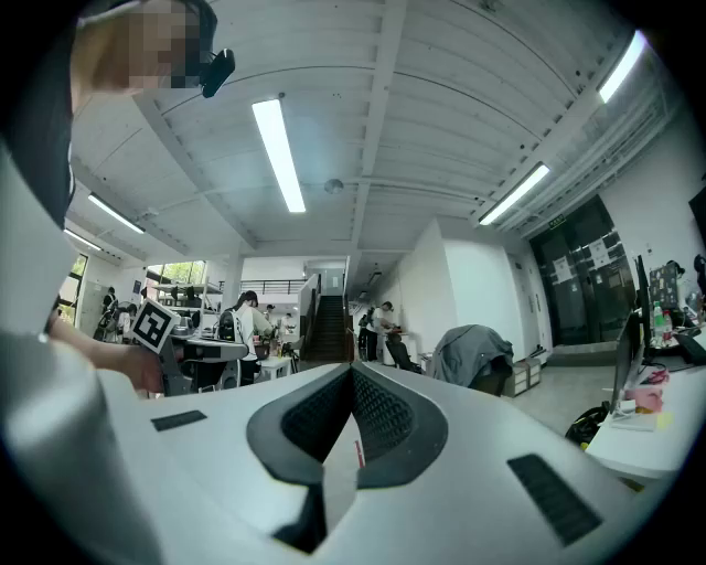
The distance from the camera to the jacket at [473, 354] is 2.6ft.
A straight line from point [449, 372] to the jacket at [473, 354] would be 0.7ft long.
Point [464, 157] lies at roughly 4.8ft from the camera.
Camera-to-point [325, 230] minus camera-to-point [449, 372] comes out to 6.8ft.
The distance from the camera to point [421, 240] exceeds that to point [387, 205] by 2.2ft.
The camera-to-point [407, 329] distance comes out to 12.3ft.
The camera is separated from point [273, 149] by 3.4ft.
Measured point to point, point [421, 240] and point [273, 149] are 9.3ft apart.
